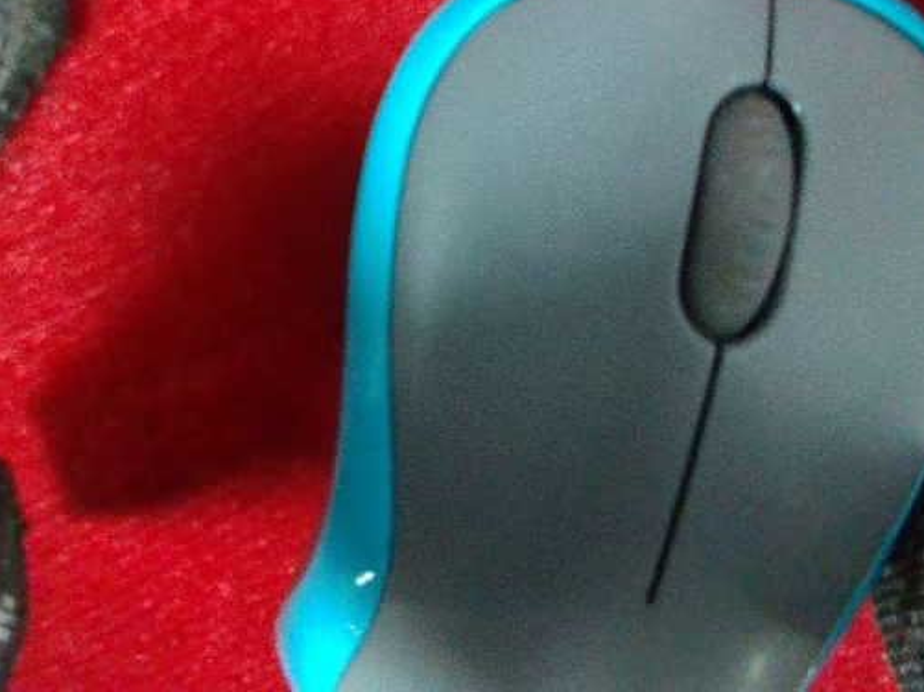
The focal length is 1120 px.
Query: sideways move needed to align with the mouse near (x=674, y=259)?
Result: Maybe 2 centimeters to the right.
